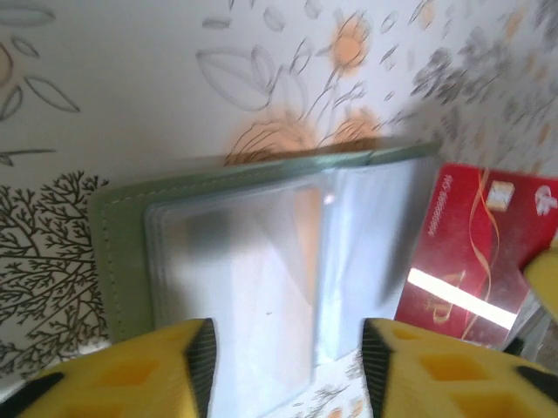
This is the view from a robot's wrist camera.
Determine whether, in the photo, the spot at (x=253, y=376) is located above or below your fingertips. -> Below
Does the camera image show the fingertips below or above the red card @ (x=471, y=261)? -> Below
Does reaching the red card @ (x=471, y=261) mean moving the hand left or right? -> Right
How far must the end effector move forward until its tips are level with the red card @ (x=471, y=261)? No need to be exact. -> 6 cm
